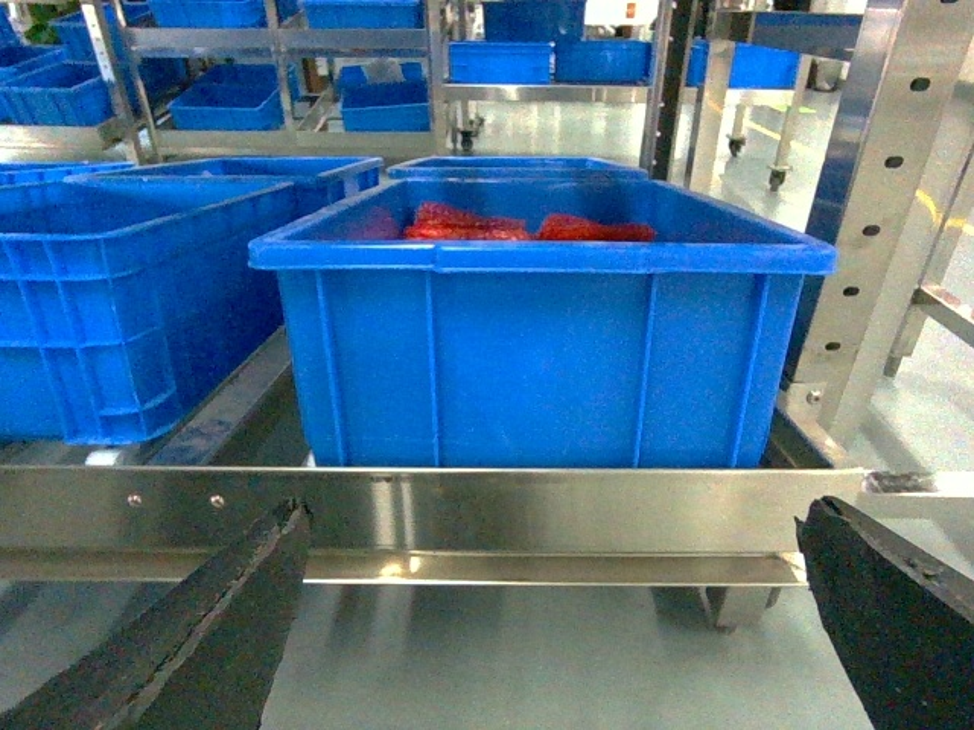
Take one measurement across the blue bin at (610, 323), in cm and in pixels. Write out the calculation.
True size ~ 31.8 cm
Edge pixels: (286, 323), (792, 323)
Apparent size = 792 - 286 = 506 px
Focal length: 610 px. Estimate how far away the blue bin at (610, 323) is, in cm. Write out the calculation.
Distance = focal length * true size / apparent size = 610 * 31.8 / 506 = 38.3 cm
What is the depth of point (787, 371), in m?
0.54
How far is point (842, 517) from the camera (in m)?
0.09
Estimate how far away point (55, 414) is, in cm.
46.4
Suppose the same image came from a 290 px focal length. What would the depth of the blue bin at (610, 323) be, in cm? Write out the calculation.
Distance = focal length * true size / apparent size = 290 * 31.8 / 506 = 18.2 cm
